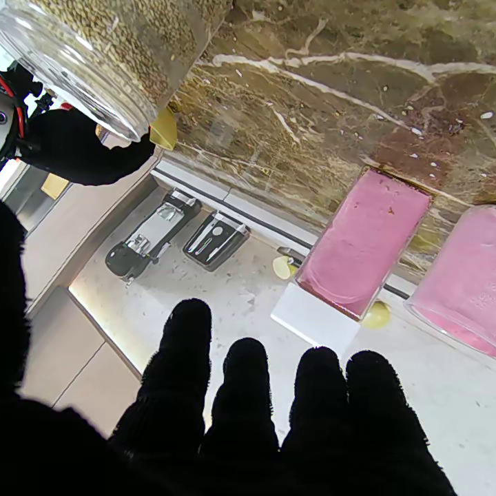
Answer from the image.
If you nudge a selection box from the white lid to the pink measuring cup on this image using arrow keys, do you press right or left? Right
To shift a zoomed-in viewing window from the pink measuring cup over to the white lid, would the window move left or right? Left
